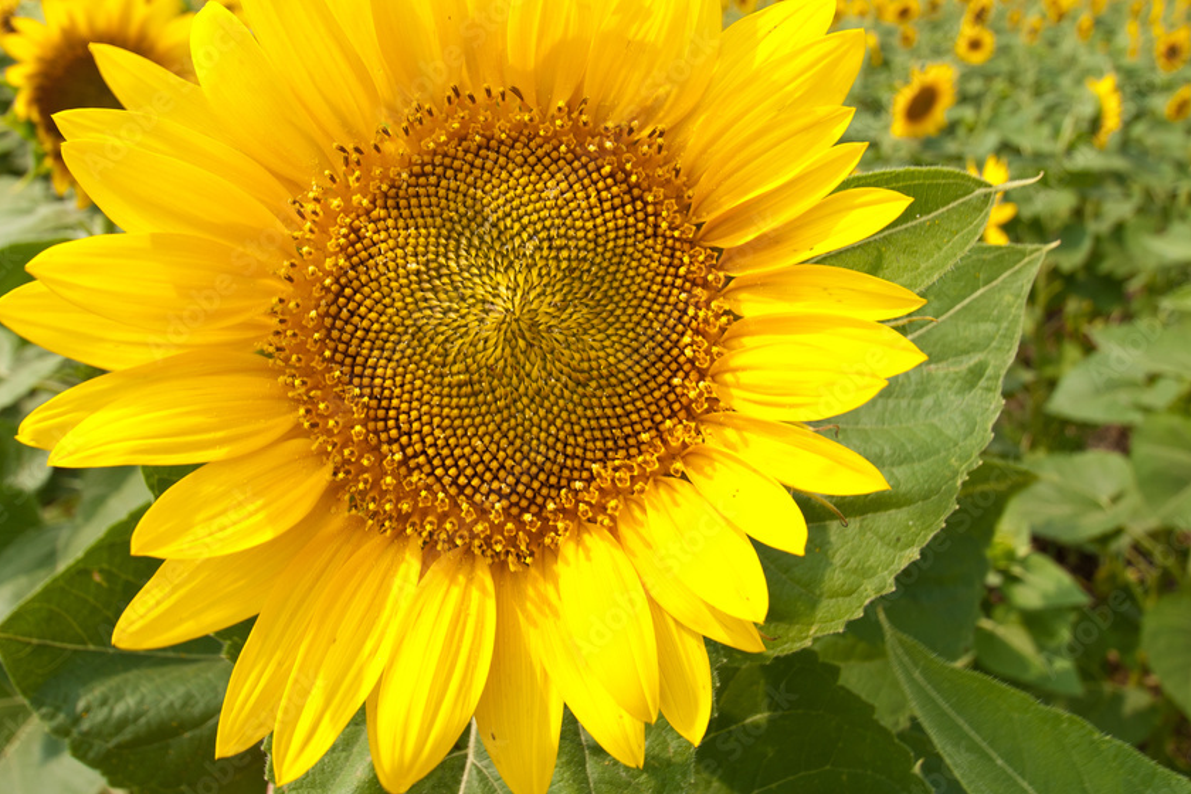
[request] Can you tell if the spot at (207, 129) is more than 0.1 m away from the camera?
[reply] Yes.
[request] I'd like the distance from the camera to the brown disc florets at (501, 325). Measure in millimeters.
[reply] About 282 mm from the camera.
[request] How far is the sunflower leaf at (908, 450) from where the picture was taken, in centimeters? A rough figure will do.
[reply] I'd say 27 cm.
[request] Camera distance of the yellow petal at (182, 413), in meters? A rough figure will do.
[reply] That's 0.25 m.
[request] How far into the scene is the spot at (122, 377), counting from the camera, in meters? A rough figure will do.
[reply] 0.24 m from the camera.
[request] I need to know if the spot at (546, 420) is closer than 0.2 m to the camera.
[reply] No.
